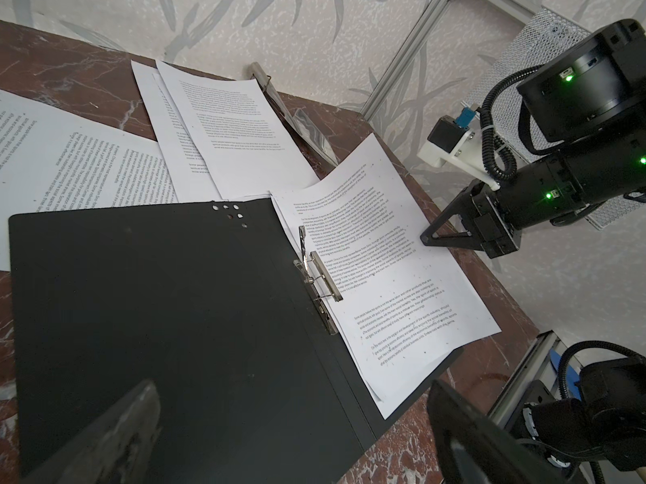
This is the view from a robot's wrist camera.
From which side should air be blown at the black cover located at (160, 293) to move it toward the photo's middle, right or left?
Left
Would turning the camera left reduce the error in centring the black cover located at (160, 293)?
Yes
